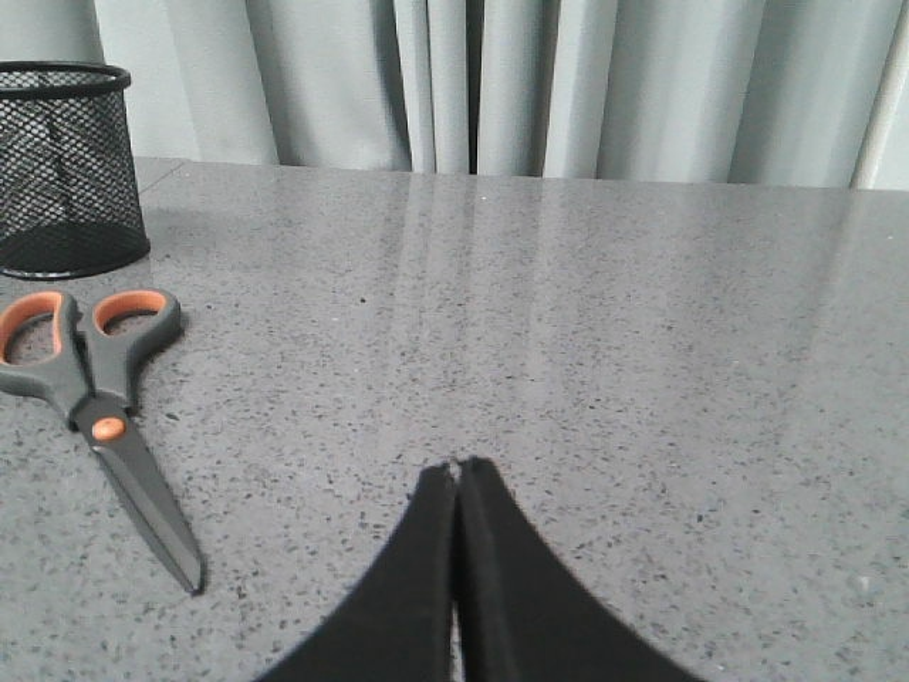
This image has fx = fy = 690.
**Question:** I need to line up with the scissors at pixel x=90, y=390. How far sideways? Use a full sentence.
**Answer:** Laterally, the scissors at pixel x=90, y=390 lies away from the gripper tips by 5.4 in left.

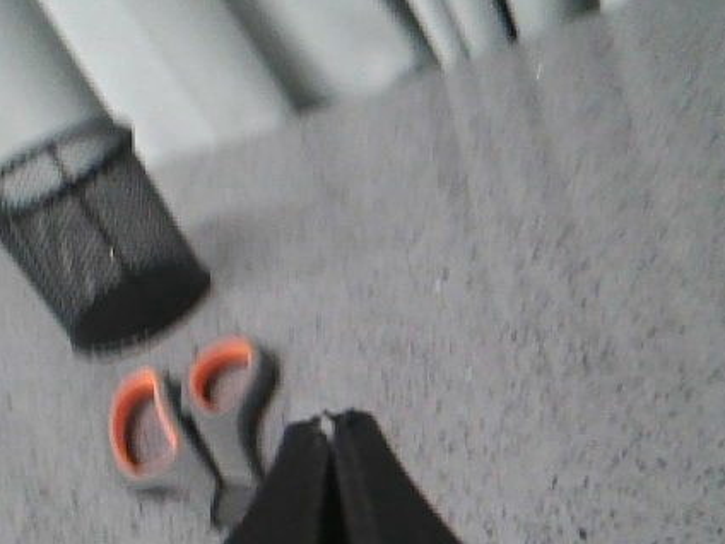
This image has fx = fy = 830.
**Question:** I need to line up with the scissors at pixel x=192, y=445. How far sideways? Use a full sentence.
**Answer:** Laterally, the scissors at pixel x=192, y=445 lies away from the gripper tips by 2.1 in left.

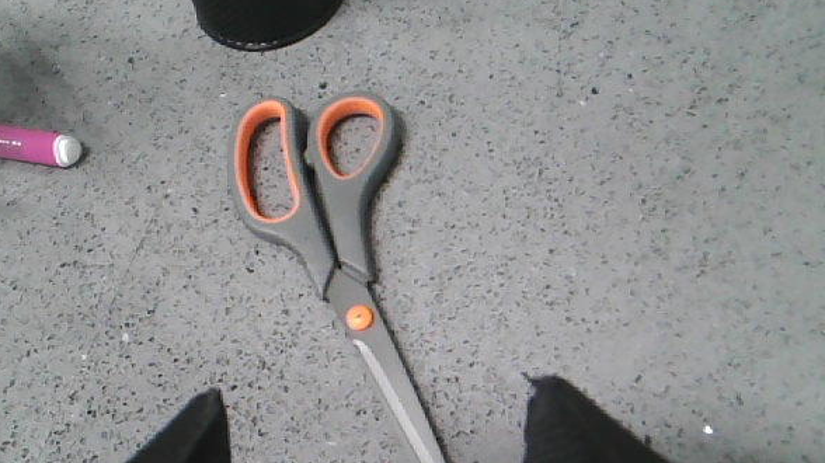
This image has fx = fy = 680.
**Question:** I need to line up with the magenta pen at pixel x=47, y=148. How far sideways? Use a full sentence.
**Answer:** Laterally, the magenta pen at pixel x=47, y=148 lies away from the gripper tips by 6.1 in left.

